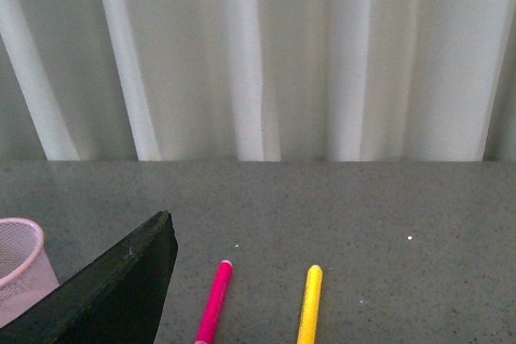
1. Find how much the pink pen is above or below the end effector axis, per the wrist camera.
Down 11.0in.
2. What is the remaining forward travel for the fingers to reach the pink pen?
7.8in.
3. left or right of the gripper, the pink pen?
Left.
